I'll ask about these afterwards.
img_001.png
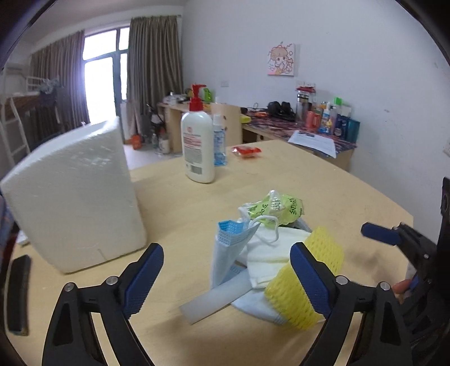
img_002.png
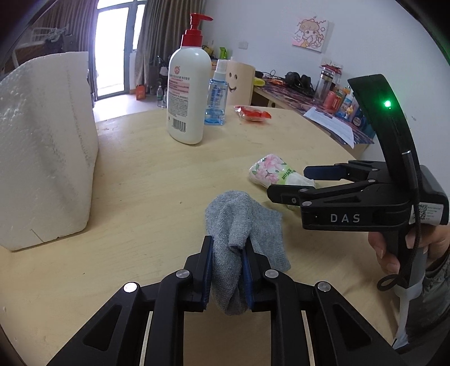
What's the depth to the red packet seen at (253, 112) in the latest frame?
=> 34cm.
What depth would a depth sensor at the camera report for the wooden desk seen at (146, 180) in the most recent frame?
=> 19cm.
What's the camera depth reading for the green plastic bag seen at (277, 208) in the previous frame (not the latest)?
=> 18cm.
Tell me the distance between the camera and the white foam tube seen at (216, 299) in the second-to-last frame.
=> 15cm.
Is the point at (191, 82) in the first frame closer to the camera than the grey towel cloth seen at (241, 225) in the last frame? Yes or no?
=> No.
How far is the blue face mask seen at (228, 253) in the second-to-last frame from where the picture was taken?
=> 14cm.
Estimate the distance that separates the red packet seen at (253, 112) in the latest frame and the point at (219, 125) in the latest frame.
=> 9cm.
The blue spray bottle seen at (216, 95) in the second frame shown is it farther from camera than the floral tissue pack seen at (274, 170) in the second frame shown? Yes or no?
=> Yes.
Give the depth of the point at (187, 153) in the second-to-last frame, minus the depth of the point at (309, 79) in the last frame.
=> -51cm.
